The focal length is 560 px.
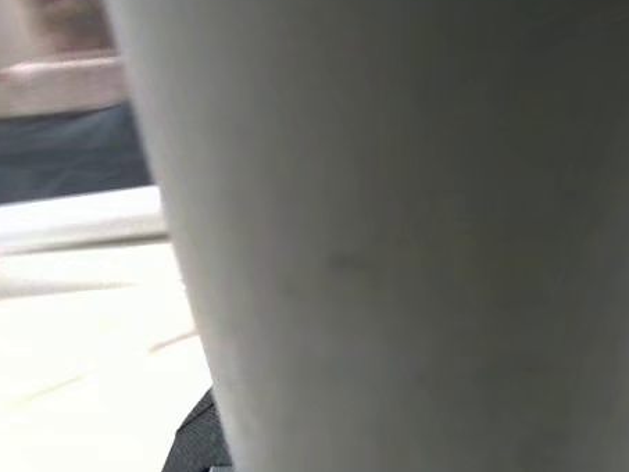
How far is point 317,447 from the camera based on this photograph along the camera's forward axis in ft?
0.200

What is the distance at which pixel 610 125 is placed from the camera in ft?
0.137

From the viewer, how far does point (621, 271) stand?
1.83 inches

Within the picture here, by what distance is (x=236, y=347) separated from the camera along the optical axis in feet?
0.200

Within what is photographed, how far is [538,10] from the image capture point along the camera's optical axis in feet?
0.132

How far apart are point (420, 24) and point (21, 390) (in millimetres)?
323

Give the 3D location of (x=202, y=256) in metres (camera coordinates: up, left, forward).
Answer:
(-0.002, 0.011, 0.058)

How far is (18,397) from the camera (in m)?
0.302

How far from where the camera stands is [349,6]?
44 mm

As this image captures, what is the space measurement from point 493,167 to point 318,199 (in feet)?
0.049

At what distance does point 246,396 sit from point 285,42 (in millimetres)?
38

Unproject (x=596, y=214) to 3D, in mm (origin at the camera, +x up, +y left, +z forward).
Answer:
(2, -23, 44)

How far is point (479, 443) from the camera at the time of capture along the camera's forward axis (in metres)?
0.056

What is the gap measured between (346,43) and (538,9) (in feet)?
0.048

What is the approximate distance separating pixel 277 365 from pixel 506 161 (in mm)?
31

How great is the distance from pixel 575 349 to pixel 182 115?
4.1 centimetres

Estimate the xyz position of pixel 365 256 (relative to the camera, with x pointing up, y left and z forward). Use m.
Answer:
(-0.002, -0.005, 0.050)

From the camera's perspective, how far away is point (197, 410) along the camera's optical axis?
8.0 centimetres
